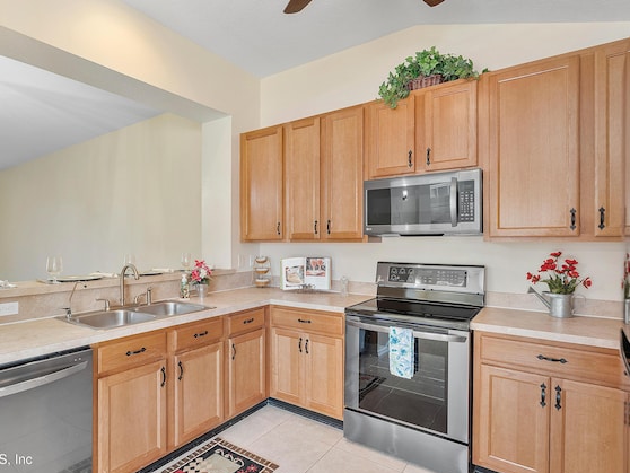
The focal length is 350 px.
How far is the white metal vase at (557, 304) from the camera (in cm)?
211.5
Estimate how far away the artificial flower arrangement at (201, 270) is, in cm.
295.7
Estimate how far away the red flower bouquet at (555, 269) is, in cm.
215.8
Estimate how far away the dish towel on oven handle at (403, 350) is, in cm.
221.7
